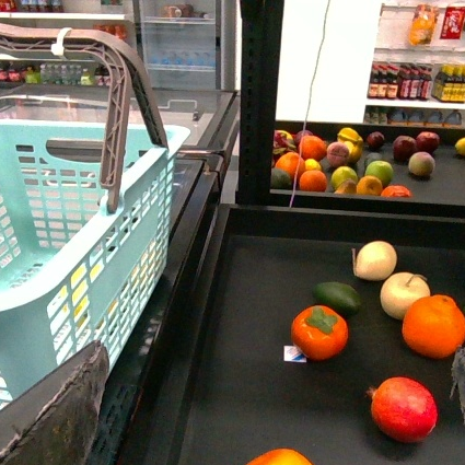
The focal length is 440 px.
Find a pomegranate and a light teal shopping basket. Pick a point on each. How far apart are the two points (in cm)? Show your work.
Pomegranate: pixel (403, 405), depth ≈ 53.6 cm
Light teal shopping basket: pixel (16, 268), depth ≈ 58.8 cm
Difference across the image ≈ 53.1 cm
Depth difference = 58.8 - 53.6 = 5.2 cm
Total distance = √(difference across the image² + depth difference²) = √(53.1² + 5.2²) = 53.4 cm
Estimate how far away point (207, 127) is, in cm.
127.2
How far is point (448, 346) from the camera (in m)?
0.664
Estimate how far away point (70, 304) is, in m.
0.303
